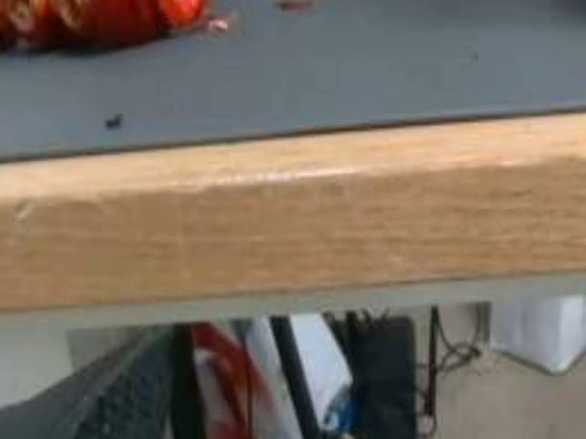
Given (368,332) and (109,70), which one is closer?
(109,70)

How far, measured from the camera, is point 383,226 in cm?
17.5

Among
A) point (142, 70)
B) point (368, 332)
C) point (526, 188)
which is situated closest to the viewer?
point (526, 188)

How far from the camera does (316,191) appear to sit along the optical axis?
0.18 meters

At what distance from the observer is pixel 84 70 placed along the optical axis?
1.066 feet

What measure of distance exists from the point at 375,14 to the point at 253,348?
2.824 feet

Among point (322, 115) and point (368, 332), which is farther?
point (368, 332)

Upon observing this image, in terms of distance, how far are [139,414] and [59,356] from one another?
3.162 ft

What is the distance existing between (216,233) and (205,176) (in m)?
0.01

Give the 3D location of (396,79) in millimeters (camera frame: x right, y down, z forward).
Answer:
(35, -34, 242)

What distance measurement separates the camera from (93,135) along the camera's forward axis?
0.23m

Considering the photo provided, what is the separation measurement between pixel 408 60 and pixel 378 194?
10.5cm

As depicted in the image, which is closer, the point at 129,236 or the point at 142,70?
the point at 129,236

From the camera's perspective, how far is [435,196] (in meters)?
0.17

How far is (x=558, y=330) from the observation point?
150.3 cm

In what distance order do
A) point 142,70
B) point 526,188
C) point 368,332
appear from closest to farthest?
1. point 526,188
2. point 142,70
3. point 368,332

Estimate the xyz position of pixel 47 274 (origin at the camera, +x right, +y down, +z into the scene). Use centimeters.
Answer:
(-6.0, 1.1, 19.1)

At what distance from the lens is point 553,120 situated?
0.624 feet

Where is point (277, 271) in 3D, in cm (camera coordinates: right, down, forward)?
(-0.3, 1.0, 18.1)

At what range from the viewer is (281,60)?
0.29 m

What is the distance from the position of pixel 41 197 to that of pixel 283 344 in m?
0.92

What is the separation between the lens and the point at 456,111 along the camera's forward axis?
0.20m

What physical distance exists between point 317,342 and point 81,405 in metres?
1.19
